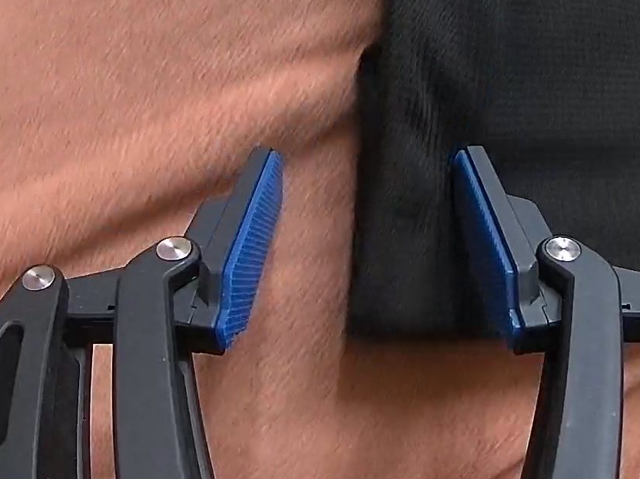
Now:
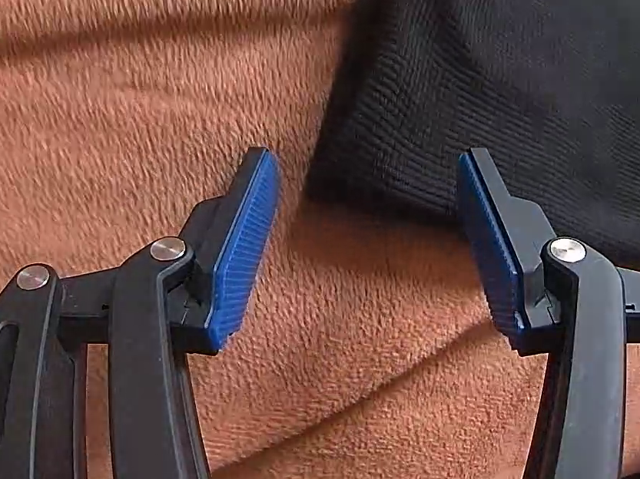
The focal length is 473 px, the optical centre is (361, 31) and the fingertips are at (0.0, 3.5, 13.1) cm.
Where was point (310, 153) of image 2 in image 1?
[344, 295]
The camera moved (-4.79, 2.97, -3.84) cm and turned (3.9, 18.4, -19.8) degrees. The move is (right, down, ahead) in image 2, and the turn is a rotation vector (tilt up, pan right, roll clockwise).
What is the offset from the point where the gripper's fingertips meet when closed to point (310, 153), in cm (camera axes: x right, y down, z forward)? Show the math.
In image 1: (344, 295)
Lens distortion: large, but it mostly cancels out here
Without the rotation = (344, 295) rotated by (-3.9, -18.4, 19.8) degrees = (71, 315)
Parallax in x = 71 - 310 = -239 px
Pixels from centre = 71 - 361 = -290 px
Depth = (focal length * move right - pixels from centre * move ahead) / parallax = (473 * (-4.79) - (-290) * (-3.84)) / (-239) = (-2265.67 - 1113.6) / (-239) = -3379.27 / (-239) = 14.1 cm
Right of the camera = (x - centre x) * depth / focal length = (310 - 361) * 14.1 / 473 = -1.5 cm
Down from the camera = (y - centre y) * depth / focal length = (153 - 31) * 14.1 / 473 = 3.6 cm
From the fingertips = (right, down, depth) - fingertips = (-1.5, 3.6, 14.1) - (0.0, 3.5, 13.1) = (-1.5, 0.1, 1.0) cm
Is that point where the fingertips would close? maybe
